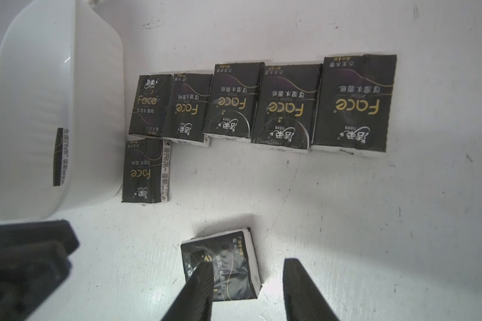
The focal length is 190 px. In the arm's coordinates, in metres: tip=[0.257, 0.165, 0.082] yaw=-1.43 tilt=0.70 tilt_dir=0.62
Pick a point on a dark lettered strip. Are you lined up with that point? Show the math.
Dark lettered strip: pixel (59, 157)
Going straight down, the gripper lands at: (268, 233)
Offset right in the picture ≈ -0.224 m
Offset up in the picture ≈ 0.063 m
Picture right, in the arm's axes = (cos(yaw), sin(yaw)) = (cos(-1.43), sin(-1.43)) = (0.140, -0.990)
Picture up, in the arm's axes = (-sin(yaw), cos(yaw)) = (0.990, 0.140)
Move = offset right × picture right + offset up × picture up = -0.224 × (0.140, -0.990) + 0.063 × (0.990, 0.140) = (0.031, 0.231) m
New position = tip + move = (0.257, 0.165) + (0.031, 0.231) = (0.288, 0.396) m
Length of the move = √(0.031² + 0.231²) = 0.233 m
Lined up (within 0.02 m)? 0.233 ≥ 0.02, so no
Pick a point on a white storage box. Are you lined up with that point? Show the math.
White storage box: pixel (36, 96)
Going straight down, the gripper lands at: (268, 233)
Offset right in the picture ≈ -0.336 m
Offset up in the picture ≈ 0.154 m
Picture right, in the arm's axes = (cos(yaw), sin(yaw)) = (cos(-1.43), sin(-1.43)) = (0.140, -0.990)
Picture up, in the arm's axes = (-sin(yaw), cos(yaw)) = (0.990, 0.140)
Move = offset right × picture right + offset up × picture up = -0.336 × (0.140, -0.990) + 0.154 × (0.990, 0.140) = (0.105, 0.354) m
New position = tip + move = (0.257, 0.165) + (0.105, 0.354) = (0.362, 0.519) m
Length of the move = √(0.105² + 0.354²) = 0.369 m
Lined up (within 0.02 m)? 0.369 ≥ 0.02, so no
